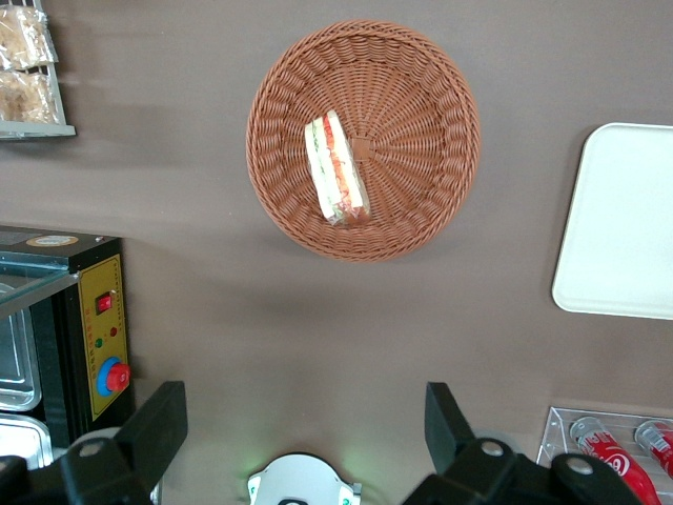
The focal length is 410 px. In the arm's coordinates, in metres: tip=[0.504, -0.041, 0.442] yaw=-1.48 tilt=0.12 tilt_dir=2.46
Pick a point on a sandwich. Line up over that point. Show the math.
Sandwich: at (337, 170)
Spot straight below the gripper: (353, 218)
Error right in the picture ≈ -0.016 m
Error up in the picture ≈ 0.072 m
Picture right, in the arm's axes = (cos(yaw), sin(yaw)) = (cos(-1.48), sin(-1.48)) = (0.091, -0.996)
Picture up, in the arm's axes = (-sin(yaw), cos(yaw)) = (0.996, 0.091)
Move = error right · picture right + error up · picture up = -0.016 · (0.091, -0.996) + 0.072 · (0.996, 0.091) = (0.070, 0.022) m
New position = tip + move = (0.504, -0.041) + (0.070, 0.022) = (0.574, -0.019) m
Length of the move = √(0.070² + 0.022²) = 0.073 m
Lined up before the move (within 0.02 m)? 0.073 ≥ 0.02, so no
